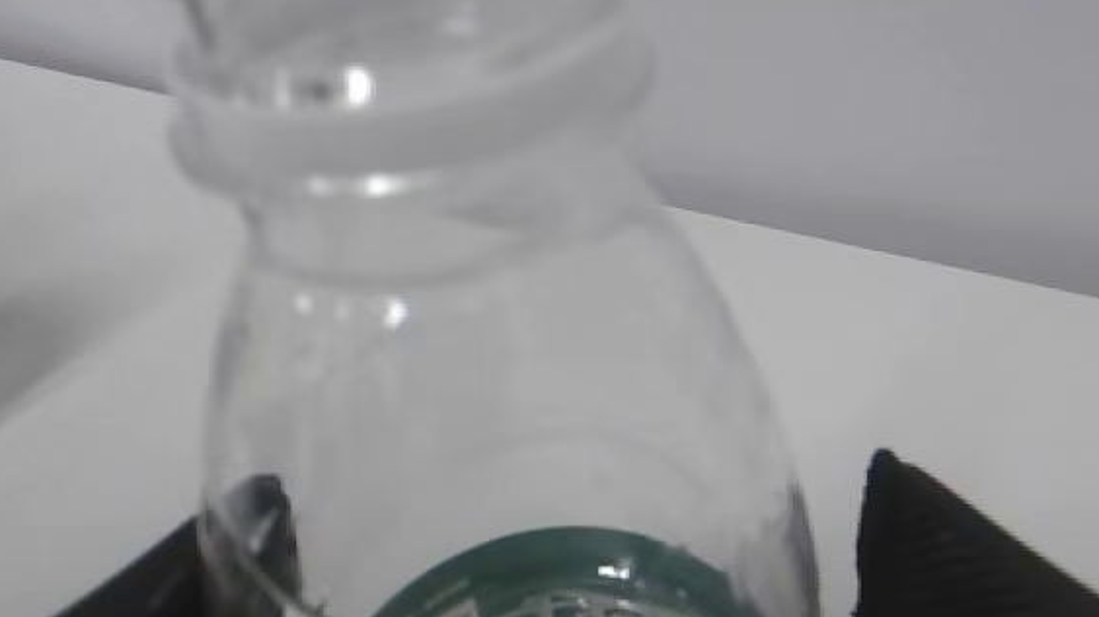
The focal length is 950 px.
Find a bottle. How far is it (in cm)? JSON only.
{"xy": [546, 411], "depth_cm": 29.3}
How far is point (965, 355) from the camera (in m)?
0.278
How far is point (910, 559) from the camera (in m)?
0.103
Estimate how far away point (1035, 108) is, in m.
0.306
